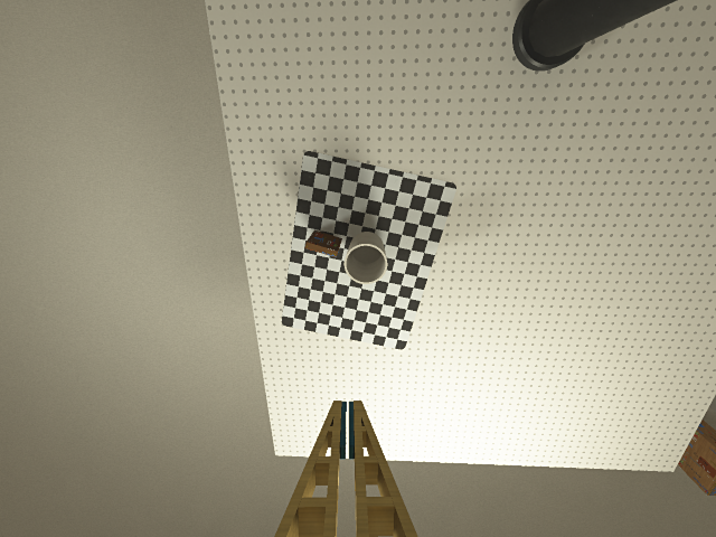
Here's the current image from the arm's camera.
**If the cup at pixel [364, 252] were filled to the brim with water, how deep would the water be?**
7 cm

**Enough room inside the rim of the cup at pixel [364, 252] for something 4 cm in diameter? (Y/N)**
Y

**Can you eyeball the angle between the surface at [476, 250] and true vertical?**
90 deg

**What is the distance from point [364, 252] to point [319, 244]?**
9 cm

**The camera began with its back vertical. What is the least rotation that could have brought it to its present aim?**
68 deg

